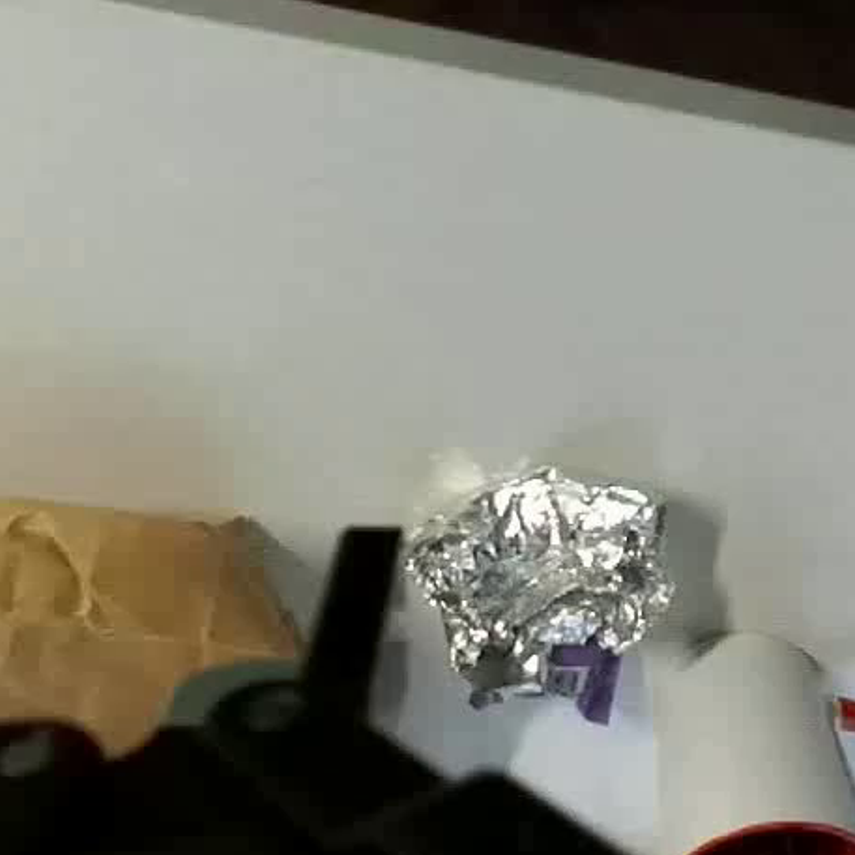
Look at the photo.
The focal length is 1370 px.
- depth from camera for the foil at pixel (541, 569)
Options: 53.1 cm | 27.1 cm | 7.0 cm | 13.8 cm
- 53.1 cm
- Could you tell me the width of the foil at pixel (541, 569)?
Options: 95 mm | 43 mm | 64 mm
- 95 mm
